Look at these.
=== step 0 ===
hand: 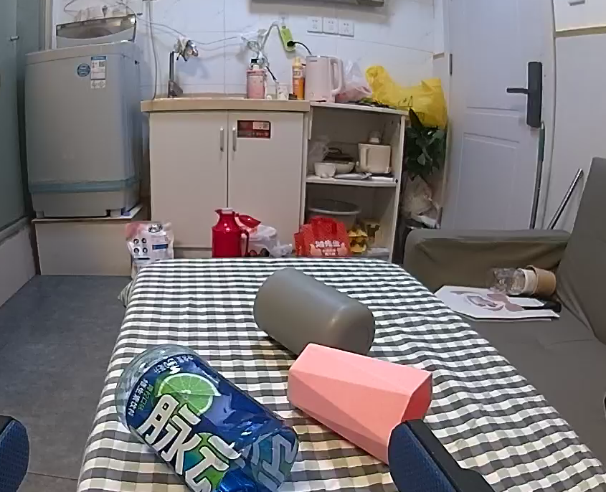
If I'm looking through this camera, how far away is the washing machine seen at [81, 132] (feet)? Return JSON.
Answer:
{"answer_ft": 5.6}
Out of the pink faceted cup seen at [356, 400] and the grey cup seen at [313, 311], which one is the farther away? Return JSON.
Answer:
{"answer": "grey cup"}
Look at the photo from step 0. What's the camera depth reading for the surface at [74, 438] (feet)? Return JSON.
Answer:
{"answer_ft": 2.9}
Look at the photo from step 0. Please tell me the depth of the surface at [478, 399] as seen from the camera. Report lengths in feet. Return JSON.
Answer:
{"answer_ft": 1.2}
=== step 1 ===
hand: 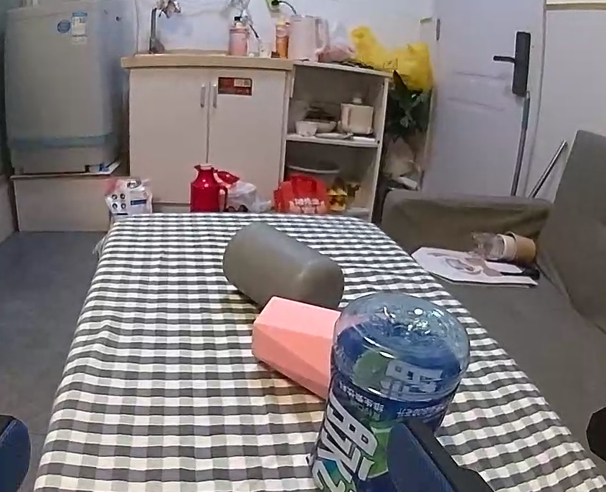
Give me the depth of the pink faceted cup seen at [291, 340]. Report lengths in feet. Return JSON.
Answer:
{"answer_ft": 1.0}
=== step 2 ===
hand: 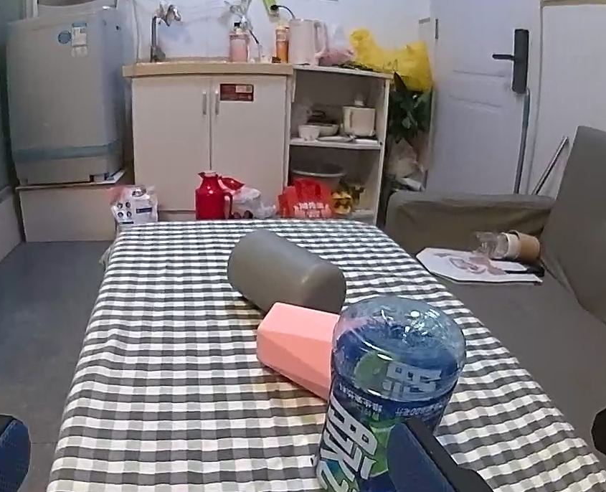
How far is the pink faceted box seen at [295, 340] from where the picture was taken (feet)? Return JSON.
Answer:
{"answer_ft": 1.0}
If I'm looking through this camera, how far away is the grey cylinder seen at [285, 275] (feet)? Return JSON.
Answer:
{"answer_ft": 1.2}
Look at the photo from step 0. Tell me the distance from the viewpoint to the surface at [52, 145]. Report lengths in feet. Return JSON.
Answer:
{"answer_ft": 5.6}
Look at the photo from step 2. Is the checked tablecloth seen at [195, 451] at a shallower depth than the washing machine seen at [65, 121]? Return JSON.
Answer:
{"answer": true}
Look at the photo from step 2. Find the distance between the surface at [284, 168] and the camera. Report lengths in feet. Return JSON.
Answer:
{"answer_ft": 6.7}
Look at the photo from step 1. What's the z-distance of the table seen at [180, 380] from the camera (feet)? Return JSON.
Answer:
{"answer_ft": 1.0}
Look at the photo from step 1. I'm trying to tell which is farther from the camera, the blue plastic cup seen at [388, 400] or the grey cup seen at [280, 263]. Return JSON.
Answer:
{"answer": "grey cup"}
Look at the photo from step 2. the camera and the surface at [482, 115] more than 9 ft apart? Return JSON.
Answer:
{"answer": false}
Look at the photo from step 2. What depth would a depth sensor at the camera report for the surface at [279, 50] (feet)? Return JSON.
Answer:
{"answer_ft": 6.7}
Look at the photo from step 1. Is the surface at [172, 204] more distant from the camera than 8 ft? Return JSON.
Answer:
{"answer": false}
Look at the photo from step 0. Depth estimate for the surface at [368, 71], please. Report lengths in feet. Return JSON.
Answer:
{"answer_ft": 7.5}
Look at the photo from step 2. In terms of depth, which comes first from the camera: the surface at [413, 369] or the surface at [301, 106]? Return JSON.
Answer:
{"answer": "surface at [413, 369]"}
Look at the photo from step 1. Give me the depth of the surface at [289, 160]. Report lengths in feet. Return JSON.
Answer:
{"answer_ft": 7.1}
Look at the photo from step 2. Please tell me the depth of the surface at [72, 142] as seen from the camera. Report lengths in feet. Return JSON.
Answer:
{"answer_ft": 5.6}
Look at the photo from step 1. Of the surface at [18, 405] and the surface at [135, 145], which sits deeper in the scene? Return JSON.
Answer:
{"answer": "surface at [135, 145]"}
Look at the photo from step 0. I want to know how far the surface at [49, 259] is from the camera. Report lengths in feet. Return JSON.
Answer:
{"answer_ft": 6.0}
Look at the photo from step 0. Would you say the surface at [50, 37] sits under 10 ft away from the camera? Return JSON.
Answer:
{"answer": true}
